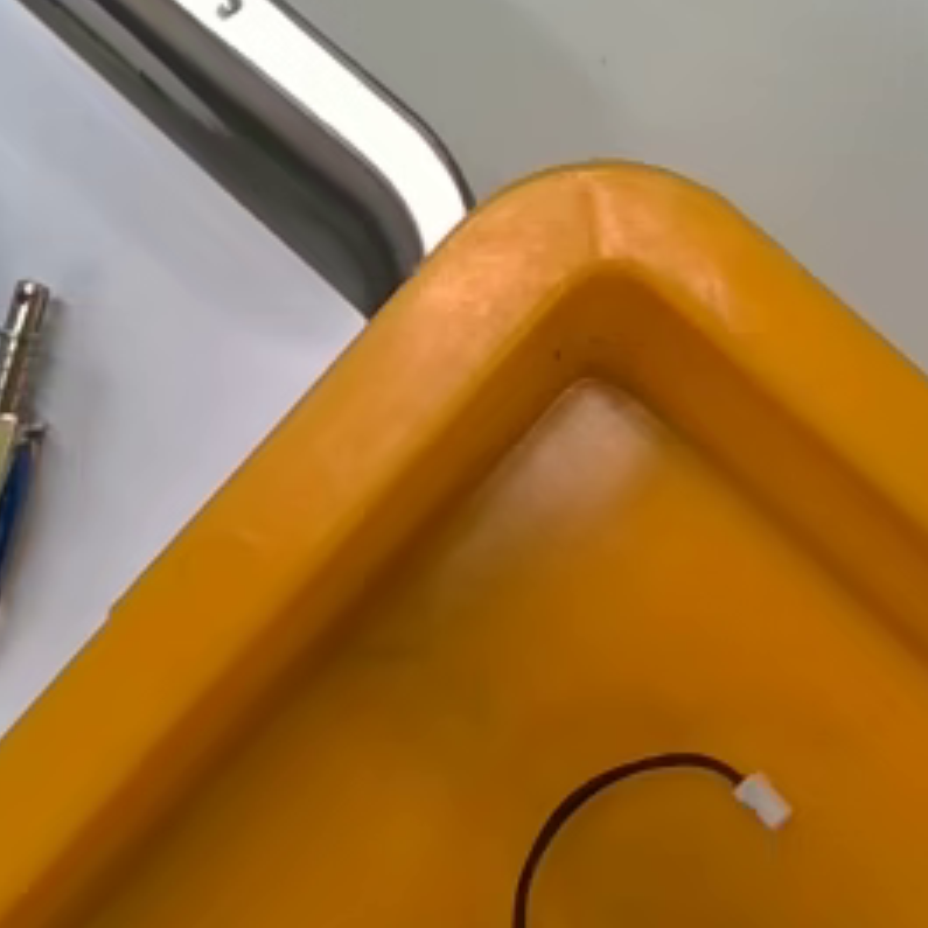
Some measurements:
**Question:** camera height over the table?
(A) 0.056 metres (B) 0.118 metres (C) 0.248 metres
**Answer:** (C)

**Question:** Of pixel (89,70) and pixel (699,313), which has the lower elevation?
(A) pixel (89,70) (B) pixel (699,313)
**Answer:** (A)

